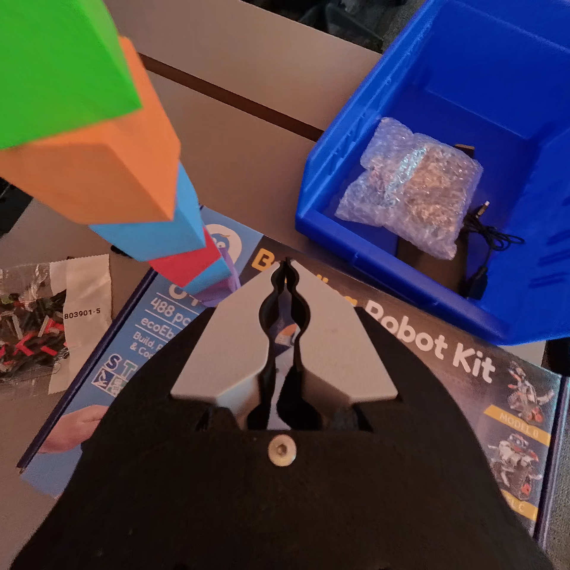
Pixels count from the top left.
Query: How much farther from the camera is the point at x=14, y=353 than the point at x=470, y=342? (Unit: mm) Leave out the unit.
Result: 38
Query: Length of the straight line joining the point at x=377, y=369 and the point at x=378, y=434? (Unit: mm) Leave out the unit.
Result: 19
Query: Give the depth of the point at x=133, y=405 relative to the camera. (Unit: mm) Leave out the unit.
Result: 61
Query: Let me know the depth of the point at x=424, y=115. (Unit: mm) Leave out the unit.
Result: 305
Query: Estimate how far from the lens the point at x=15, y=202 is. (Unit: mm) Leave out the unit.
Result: 250
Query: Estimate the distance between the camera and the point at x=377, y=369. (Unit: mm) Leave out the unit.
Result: 71
